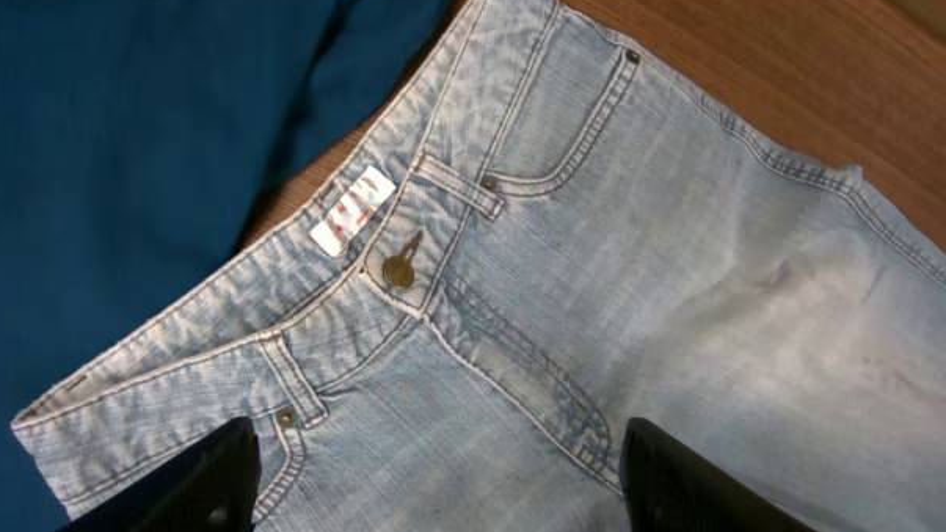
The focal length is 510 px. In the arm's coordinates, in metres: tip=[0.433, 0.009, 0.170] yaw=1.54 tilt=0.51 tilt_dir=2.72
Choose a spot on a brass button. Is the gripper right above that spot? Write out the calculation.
Brass button: at (400, 276)
Spot straight below the gripper: (373, 331)
Offset right in the picture ≈ 0.014 m
Offset up in the picture ≈ 0.027 m
Picture right, in the arm's axes = (cos(yaw), sin(yaw)) = (cos(1.54), sin(1.54)) = (0.031, 1.000)
Picture up, in the arm's axes = (-sin(yaw), cos(yaw)) = (-1.000, 0.031)
Move = offset right · picture right + offset up · picture up = 0.014 · (0.031, 1.000) + 0.027 · (-1.000, 0.031) = (-0.027, 0.015) m
Target = tip + move = (0.433, 0.009) + (-0.027, 0.015) = (0.406, 0.024) m
Distance to move = √((-0.027)² + 0.015²) = 0.031 m
Lined up (within 0.02 m)? 0.031 ≥ 0.02, so no
